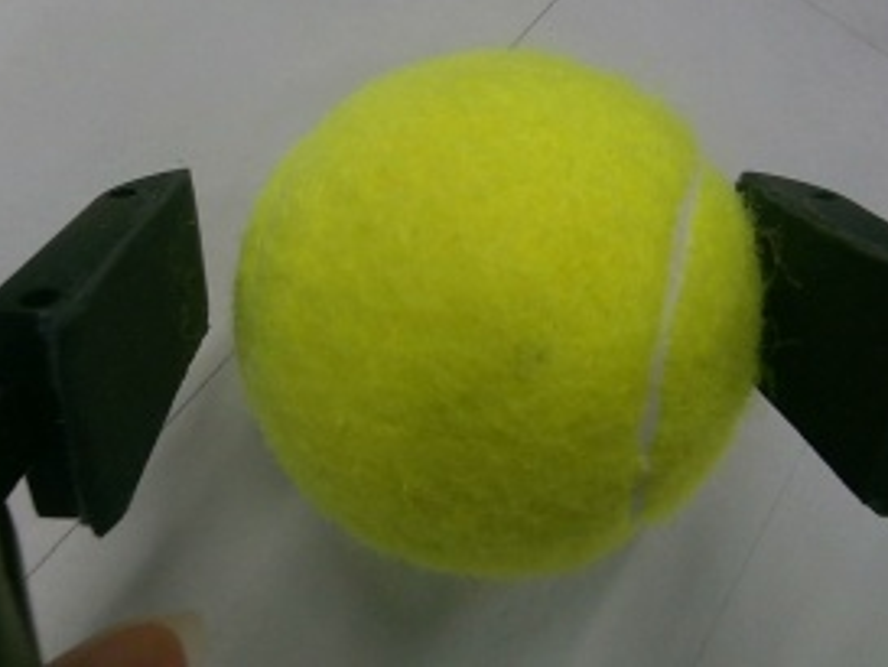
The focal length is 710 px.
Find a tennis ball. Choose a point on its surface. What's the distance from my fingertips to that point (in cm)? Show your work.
Where the fingertips would meet: pixel (447, 245), depth ≈ 10.8 cm
Tennis ball: pixel (499, 278), depth ≈ 6.3 cm
Forward = object depth − fingertip depth = 6.3 − 10.8 = -4.5 cm
Right of the fingertips ≈ 0.3 cm
Down from the fingertips ≈ 0.5 cm
Total distance = √(forward² + right² + down²) = √((-4.5)² + 0.3² + 0.5²) = 4.5 cm
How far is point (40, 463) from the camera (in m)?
0.072
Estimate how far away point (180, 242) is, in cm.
9.3
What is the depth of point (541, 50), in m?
0.151
